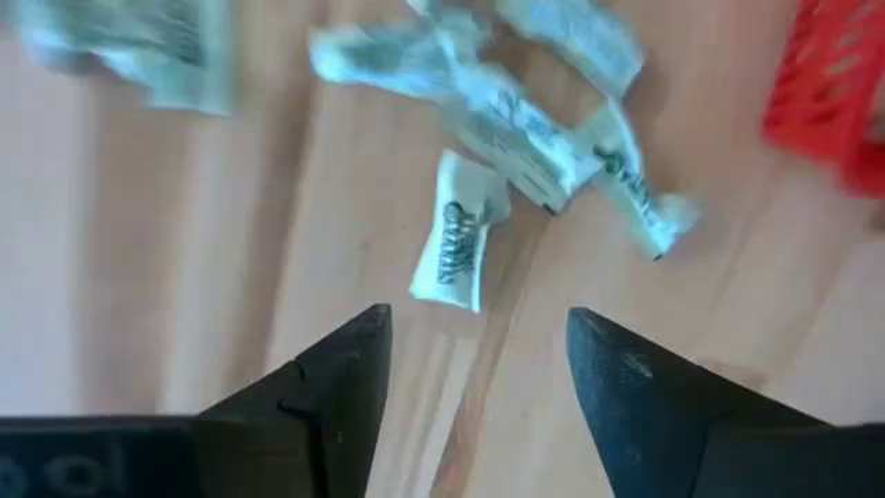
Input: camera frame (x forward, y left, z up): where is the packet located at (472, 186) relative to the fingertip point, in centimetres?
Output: (6.1, 0.0, 4.5)
